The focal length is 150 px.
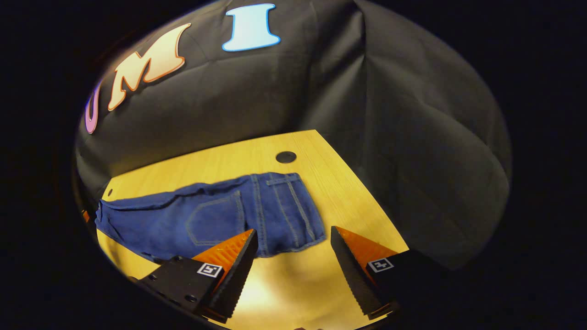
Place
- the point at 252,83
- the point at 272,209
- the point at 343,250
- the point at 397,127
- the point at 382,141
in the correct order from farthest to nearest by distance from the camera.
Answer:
the point at 382,141 → the point at 397,127 → the point at 252,83 → the point at 272,209 → the point at 343,250

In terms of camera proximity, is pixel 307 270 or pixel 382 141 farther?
pixel 382 141

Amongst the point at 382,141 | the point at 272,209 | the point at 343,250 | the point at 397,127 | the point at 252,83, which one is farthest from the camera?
the point at 382,141

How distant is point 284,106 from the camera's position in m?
0.457

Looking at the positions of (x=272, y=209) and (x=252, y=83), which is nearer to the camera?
(x=272, y=209)

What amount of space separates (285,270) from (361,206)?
0.191 m

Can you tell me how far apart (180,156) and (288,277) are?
0.559 metres

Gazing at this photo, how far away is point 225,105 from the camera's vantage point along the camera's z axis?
0.388 m

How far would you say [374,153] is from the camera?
1.960 ft

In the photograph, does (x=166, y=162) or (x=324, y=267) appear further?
(x=166, y=162)

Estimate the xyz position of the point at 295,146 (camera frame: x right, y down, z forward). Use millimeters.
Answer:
(8, -77, 447)

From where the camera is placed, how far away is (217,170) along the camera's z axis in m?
0.369

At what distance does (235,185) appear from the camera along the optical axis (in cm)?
29.6

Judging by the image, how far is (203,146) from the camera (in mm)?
453

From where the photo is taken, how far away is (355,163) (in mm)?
701

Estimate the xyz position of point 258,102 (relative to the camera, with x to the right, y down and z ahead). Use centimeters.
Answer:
(-10.8, -24.0, 41.9)

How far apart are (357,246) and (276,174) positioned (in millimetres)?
247

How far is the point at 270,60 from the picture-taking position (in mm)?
333

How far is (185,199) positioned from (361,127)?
0.694 metres

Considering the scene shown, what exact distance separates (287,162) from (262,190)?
0.410ft

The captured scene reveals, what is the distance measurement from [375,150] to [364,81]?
35.0 cm

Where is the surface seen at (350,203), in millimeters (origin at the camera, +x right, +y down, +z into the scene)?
(112, 76, 267)

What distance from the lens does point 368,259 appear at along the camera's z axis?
0.074 meters
